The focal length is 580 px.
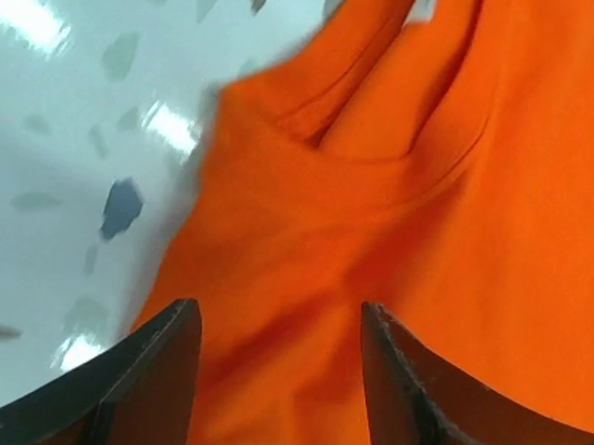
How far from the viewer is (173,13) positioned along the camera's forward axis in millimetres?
197

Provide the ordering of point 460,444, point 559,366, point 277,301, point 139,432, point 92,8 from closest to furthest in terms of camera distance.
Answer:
point 460,444 < point 139,432 < point 92,8 < point 277,301 < point 559,366

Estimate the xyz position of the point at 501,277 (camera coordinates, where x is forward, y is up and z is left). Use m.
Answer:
(0.267, -0.026, -0.096)

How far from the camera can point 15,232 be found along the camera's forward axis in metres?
0.19

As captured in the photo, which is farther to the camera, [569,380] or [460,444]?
[569,380]

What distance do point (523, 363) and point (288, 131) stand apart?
16.9cm

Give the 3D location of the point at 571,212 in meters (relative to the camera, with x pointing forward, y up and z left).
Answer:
(0.276, 0.005, -0.134)

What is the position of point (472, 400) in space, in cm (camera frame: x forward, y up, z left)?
(8.4, -2.6, -2.6)

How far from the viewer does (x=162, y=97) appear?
0.658ft

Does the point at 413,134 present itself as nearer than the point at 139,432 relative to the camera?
No

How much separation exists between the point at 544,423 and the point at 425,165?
0.554ft

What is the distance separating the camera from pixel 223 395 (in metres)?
0.20

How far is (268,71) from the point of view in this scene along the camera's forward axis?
210mm

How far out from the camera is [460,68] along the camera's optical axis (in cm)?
22.9

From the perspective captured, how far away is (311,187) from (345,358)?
0.221ft

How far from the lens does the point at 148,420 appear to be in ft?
0.33

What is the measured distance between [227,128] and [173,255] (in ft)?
0.16

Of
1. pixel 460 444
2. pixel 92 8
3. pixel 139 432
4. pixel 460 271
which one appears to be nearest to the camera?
pixel 460 444

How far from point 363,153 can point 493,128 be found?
56mm

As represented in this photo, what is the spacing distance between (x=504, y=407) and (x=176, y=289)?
144 mm

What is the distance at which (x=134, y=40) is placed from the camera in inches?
7.64

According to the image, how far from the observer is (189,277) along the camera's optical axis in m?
0.21

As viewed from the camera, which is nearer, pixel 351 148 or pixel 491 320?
pixel 351 148
